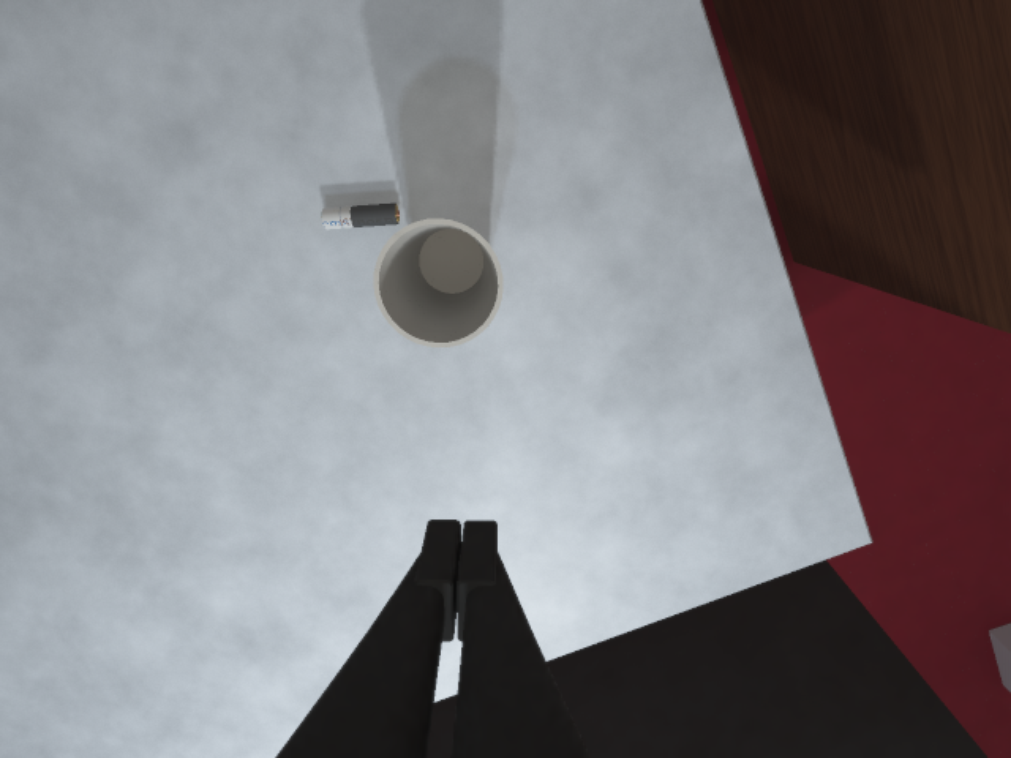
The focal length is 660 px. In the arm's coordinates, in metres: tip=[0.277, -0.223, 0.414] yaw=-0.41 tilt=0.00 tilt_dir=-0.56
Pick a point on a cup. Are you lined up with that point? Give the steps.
Cup: at (438, 283)
Going straight down, the gripper lands at: (489, 299)
Error right in the image ~ -0.037 m
Error up in the image ~ 0.011 m
Image right, in the arm's axes = (cos(yaw), sin(yaw)) = (cos(-0.41), sin(-0.41)) = (0.917, -0.399)
Image up, in the arm's axes = (-sin(yaw), cos(yaw)) = (0.399, 0.917)
Move = error right * image right + error up * image up = -0.037 * (0.917, -0.399) + 0.011 * (0.399, 0.917) = (-0.030, 0.025) m
Goal = tip + move = (0.277, -0.223) + (-0.030, 0.025) = (0.247, -0.198) m
Length of the move = sqrt((-0.030)**2 + 0.025**2) = 0.039 m
Lined up (within 0.02 m)? 0.039 >= 0.02, so no
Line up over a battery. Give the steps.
Battery: at (360, 215)
Going straight down, the gripper lands at: (489, 299)
Error right in the image ~ -0.086 m
Error up in the image ~ 0.059 m
Image right, in the arm's axes = (cos(yaw), sin(yaw)) = (cos(-0.41), sin(-0.41)) = (0.917, -0.399)
Image up, in the arm's axes = (-sin(yaw), cos(yaw)) = (0.399, 0.917)
Move = error right * image right + error up * image up = -0.086 * (0.917, -0.399) + 0.059 * (0.399, 0.917) = (-0.055, 0.088) m
Goal = tip + move = (0.277, -0.223) + (-0.055, 0.088) = (0.222, -0.135) m
Length of the move = sqrt((-0.055)**2 + 0.088**2) = 0.104 m
Lined up before moving (within 0.02 m)? 0.104 >= 0.02, so no
